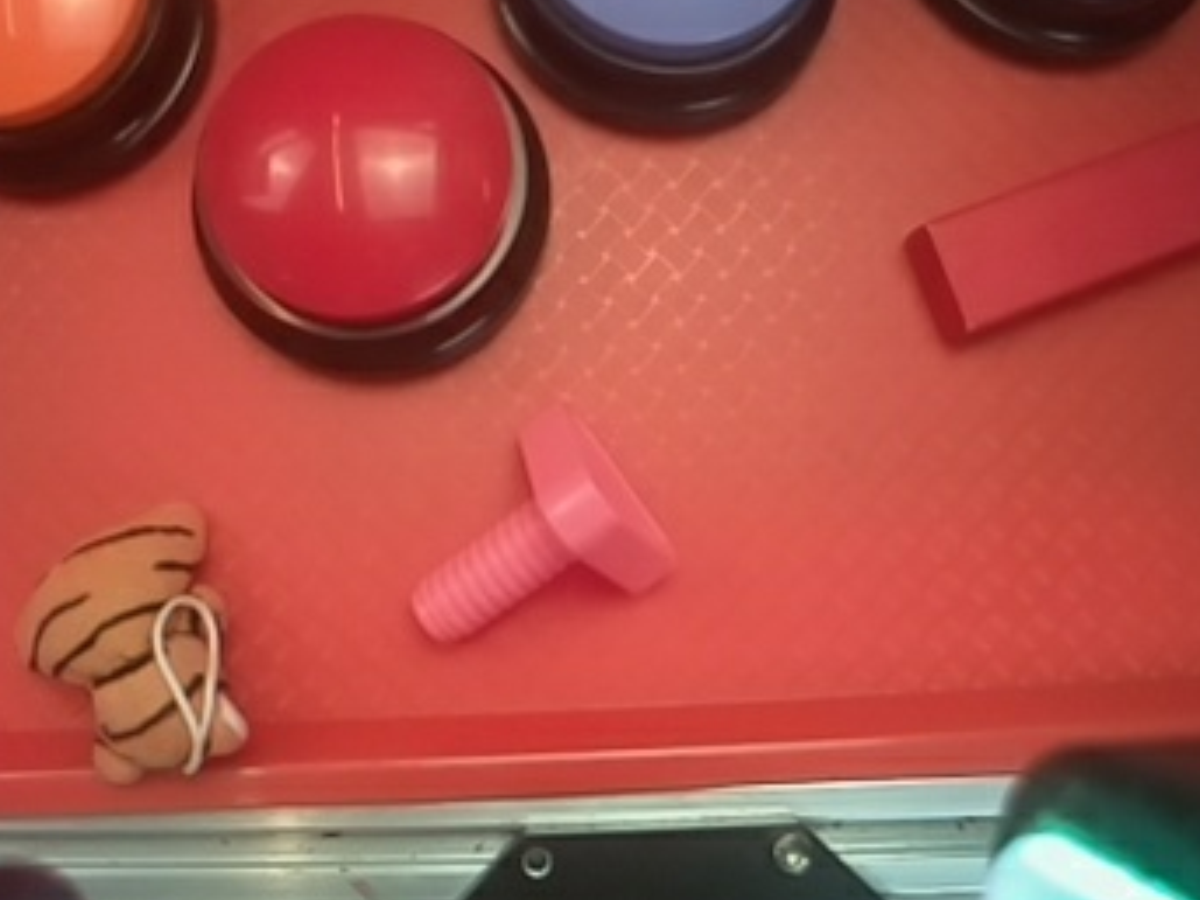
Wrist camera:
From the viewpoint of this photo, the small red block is 11.0 inches away.
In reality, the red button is 3.1 inches wide.
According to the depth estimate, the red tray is 11.0 inches from the camera.
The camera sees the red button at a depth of 10.1 inches.
